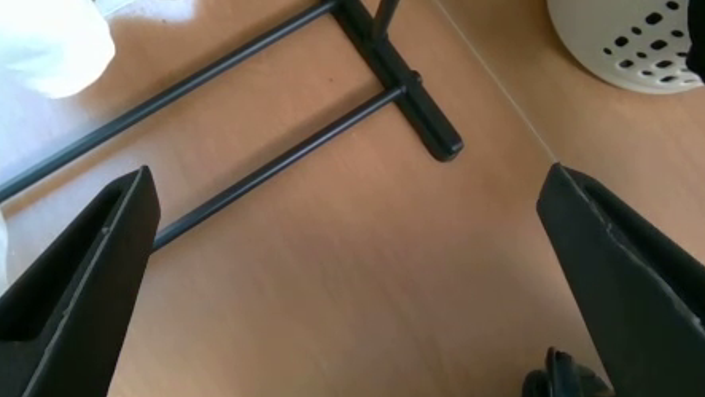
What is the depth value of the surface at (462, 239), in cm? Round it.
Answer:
74
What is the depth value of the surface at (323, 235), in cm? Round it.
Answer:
72
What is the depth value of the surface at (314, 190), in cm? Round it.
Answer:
73
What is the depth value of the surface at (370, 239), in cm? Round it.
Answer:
72
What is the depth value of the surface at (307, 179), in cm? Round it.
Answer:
73
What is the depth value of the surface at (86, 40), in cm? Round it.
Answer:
37
